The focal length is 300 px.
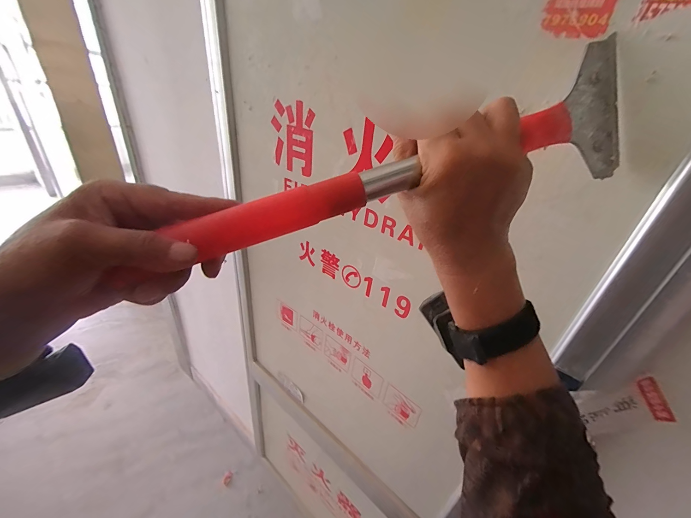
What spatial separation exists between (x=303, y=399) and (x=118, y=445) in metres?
1.345

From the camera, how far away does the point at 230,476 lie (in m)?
1.280

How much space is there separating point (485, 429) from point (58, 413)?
1977 mm

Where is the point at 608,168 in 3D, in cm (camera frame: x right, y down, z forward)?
(20.5, -7.0, 23.1)

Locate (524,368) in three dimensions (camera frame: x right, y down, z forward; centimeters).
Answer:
(12.4, 7.6, 20.5)

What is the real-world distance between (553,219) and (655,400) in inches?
8.07

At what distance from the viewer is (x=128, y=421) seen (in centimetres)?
152.9

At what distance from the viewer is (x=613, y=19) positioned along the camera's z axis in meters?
0.221

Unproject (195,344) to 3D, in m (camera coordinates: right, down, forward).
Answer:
(-0.675, 0.386, 1.339)

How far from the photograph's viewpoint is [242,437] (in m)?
1.387

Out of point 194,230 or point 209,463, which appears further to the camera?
point 209,463

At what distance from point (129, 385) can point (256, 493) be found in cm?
91.4

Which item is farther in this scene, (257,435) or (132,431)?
(132,431)

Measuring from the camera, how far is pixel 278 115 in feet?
1.540

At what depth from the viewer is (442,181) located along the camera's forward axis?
18.8 cm

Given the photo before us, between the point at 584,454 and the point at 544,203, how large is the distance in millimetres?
203

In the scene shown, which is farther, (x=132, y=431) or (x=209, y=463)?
(x=132, y=431)

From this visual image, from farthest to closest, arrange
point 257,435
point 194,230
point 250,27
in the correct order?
point 257,435 → point 250,27 → point 194,230

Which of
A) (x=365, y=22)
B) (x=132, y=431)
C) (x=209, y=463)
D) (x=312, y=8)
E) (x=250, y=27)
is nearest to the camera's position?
(x=365, y=22)

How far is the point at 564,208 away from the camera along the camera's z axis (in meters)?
0.272

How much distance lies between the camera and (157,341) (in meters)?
1.806

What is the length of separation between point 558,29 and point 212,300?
53.34 inches

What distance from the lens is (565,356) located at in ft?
0.972
